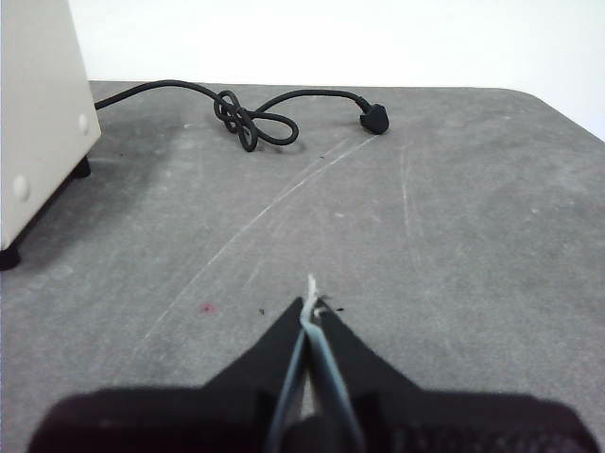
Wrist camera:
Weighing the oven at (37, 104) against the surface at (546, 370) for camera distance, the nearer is the surface at (546, 370).
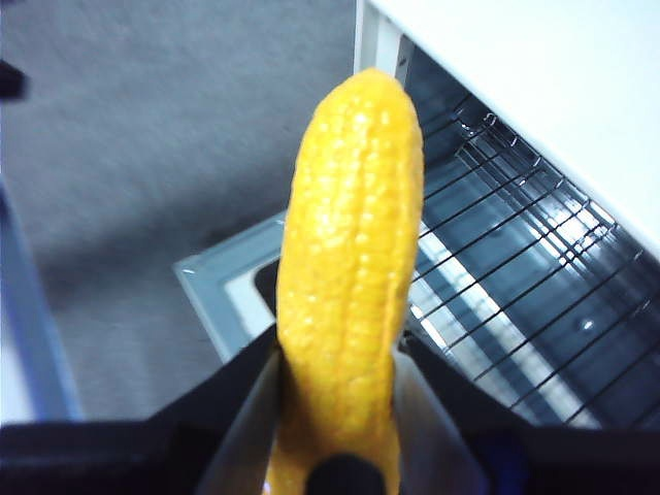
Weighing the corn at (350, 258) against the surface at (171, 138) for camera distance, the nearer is the corn at (350, 258).
